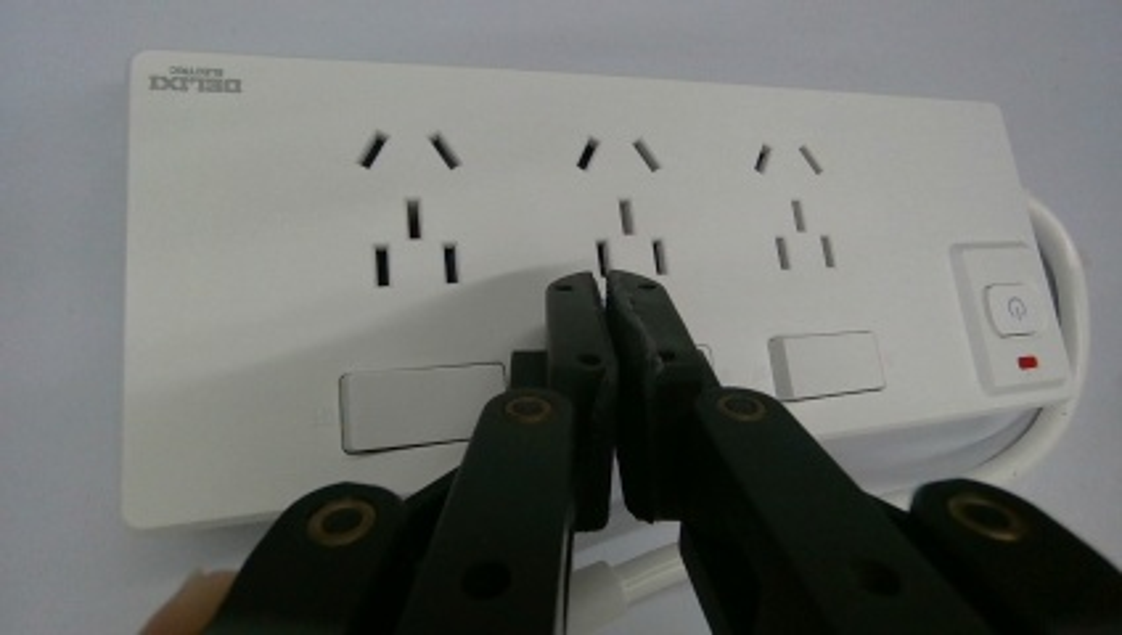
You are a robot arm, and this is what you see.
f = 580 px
> Suppose the image is a map with north at the top. Is the white power strip north of the switch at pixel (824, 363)?
yes
> If this shot were printed on clear film and looked at from the front, would the switch appear on the right or left of the white power strip?
right
> If you swept your gaze across the photo from one side edge to the other, which edge, left or right, should you start from to reach the white power strip as early as possible?
left
> Which direction of camera yaw, right or left, would bring the switch closer to the middle of the image?
right
